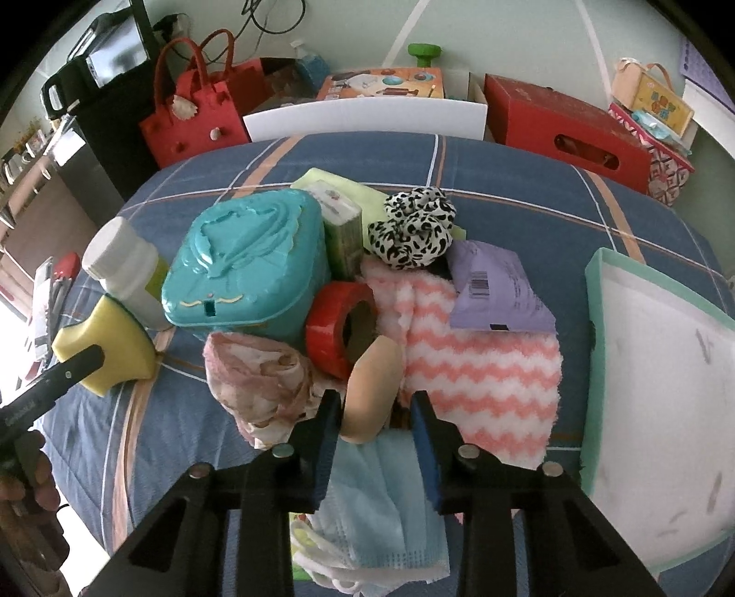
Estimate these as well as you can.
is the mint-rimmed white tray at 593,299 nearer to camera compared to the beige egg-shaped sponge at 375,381 no
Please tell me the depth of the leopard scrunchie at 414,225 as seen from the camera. ~16.7 cm
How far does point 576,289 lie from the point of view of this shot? ~17.9 cm
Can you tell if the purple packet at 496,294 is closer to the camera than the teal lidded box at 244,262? no
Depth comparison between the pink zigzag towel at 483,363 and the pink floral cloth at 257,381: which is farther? the pink zigzag towel
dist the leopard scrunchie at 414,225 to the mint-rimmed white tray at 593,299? ~14.1 cm
